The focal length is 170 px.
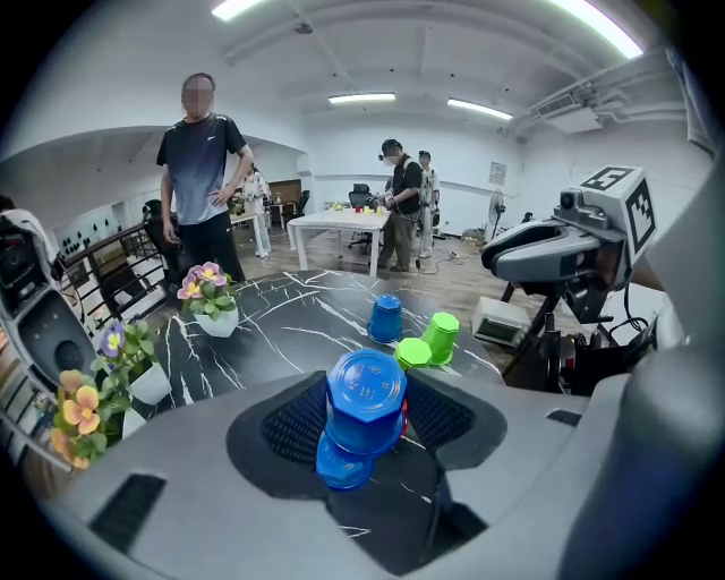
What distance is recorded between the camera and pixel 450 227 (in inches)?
158.85

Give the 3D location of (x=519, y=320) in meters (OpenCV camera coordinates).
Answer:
(1.173, 0.238, 1.022)

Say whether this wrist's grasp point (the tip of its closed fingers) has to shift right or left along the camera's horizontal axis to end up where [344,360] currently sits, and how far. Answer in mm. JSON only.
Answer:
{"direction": "left", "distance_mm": 19}

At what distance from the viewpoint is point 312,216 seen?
1.590 metres

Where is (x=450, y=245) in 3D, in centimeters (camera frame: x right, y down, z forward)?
(196.6, -99.1, 360.6)

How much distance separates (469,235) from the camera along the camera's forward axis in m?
3.839

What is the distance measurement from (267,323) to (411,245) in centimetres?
216.6

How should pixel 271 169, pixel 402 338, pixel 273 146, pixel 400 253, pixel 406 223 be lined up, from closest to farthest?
pixel 402 338 → pixel 406 223 → pixel 400 253 → pixel 273 146 → pixel 271 169

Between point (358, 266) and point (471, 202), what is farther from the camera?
point (471, 202)

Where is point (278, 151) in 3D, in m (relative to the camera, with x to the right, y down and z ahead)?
(-2.229, -3.573, 3.461)

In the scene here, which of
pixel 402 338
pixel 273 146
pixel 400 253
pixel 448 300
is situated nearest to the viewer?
pixel 402 338

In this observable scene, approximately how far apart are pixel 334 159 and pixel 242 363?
16.245ft

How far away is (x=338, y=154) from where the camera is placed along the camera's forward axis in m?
3.692

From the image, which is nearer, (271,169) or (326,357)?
(326,357)

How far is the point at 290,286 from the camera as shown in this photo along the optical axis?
0.493m

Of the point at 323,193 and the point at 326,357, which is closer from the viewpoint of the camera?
the point at 326,357

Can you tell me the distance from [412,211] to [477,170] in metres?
3.363

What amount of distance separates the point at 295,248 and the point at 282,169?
12.901 ft

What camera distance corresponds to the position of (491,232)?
3.626 meters

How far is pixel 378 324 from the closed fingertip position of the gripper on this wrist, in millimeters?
210

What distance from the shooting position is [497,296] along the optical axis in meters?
1.880

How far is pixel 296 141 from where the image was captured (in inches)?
127.44

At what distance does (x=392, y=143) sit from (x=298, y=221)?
129.9 cm

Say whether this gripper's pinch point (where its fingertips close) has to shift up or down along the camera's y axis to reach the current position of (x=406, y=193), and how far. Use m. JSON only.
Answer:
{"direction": "up", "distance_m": 1.066}

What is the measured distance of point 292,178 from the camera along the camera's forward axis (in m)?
4.029

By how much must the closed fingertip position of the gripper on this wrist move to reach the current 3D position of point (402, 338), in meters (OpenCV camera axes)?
(0.071, 0.049, 0.229)

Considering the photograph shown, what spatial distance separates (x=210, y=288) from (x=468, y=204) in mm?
5003
